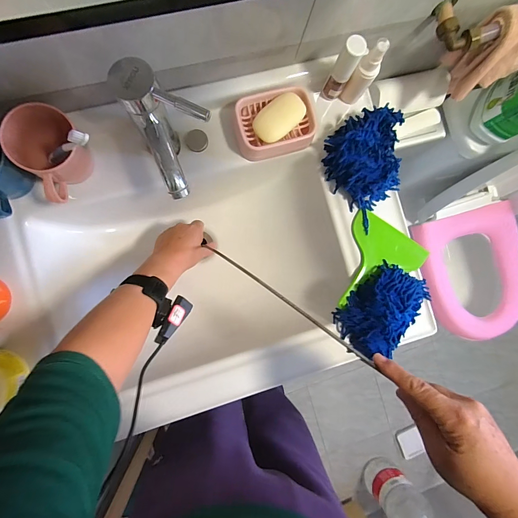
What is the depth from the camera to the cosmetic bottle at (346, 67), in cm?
45.7
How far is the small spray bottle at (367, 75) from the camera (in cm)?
45.4
